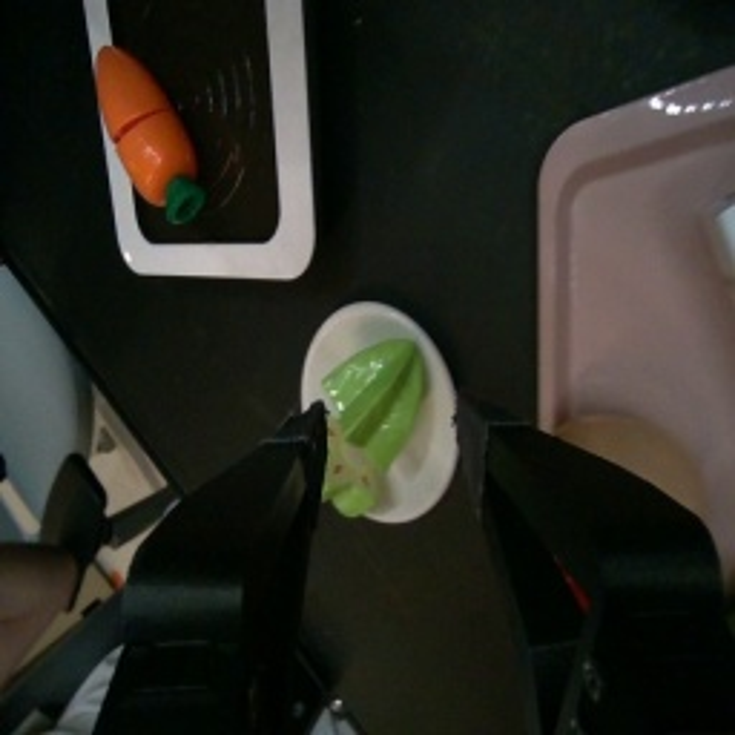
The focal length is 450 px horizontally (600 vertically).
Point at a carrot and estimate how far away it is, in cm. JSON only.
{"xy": [139, 113], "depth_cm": 22.1}
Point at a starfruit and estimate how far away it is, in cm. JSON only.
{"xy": [368, 412], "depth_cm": 22.0}
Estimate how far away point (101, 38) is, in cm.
24.9
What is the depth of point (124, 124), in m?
0.222
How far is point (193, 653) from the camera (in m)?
0.070
